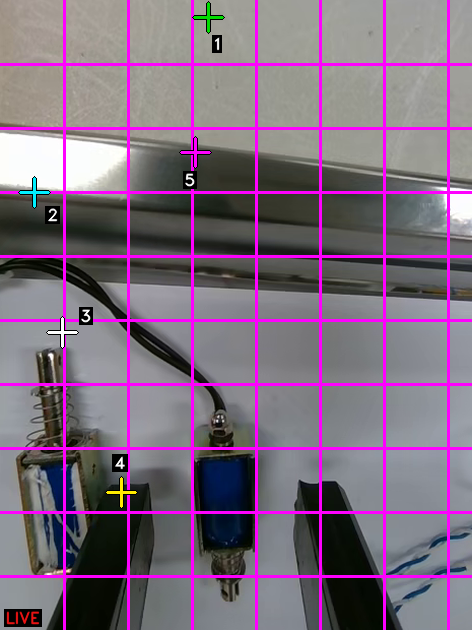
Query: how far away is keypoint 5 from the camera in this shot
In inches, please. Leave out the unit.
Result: 2.7
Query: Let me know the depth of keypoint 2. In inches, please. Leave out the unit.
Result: 2.6
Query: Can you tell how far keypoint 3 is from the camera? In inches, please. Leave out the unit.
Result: 3.9
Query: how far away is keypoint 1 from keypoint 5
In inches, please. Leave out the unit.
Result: 1.9
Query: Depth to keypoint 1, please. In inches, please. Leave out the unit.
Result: 3.6
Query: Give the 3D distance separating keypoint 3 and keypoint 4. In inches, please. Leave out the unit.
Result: 1.7
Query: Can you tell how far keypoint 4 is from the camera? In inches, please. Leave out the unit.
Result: 3.9
